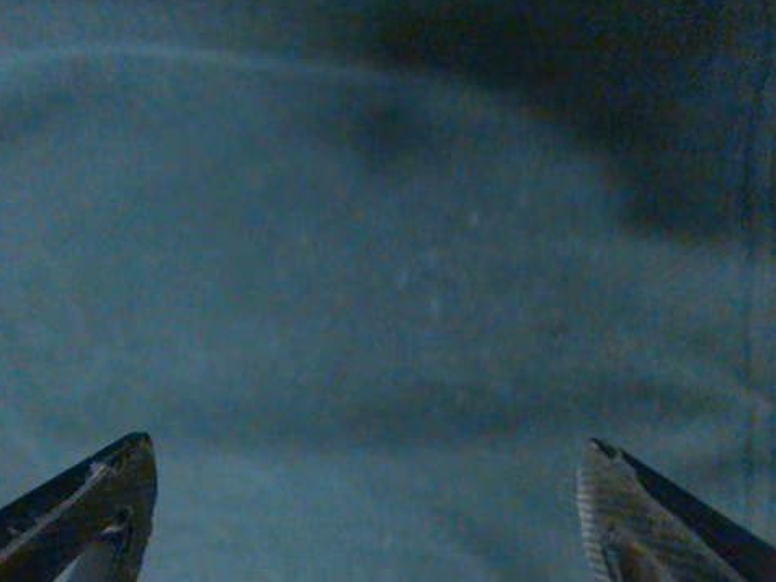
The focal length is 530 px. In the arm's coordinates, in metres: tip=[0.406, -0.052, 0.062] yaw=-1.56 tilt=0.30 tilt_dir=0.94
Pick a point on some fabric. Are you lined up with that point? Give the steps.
Fabric: at (378, 241)
Going straight down, the gripper lands at: (424, 341)
Error right in the picture ≈ -0.015 m
Error up in the picture ≈ 0.031 m
Picture right, in the arm's axes = (cos(yaw), sin(yaw)) = (cos(-1.56), sin(-1.56)) = (0.011, -1.000)
Picture up, in the arm's axes = (-sin(yaw), cos(yaw)) = (1.000, 0.011)
Move = error right * picture right + error up * picture up = -0.015 * (0.011, -1.000) + 0.031 * (1.000, 0.011) = (0.031, 0.015) m
New position = tip + move = (0.406, -0.052) + (0.031, 0.015) = (0.437, -0.037) m
Length of the move = sqrt(0.031^2 + 0.015^2) = 0.034 m
Lined up (within 0.02 m)? 0.034 >= 0.02, so no
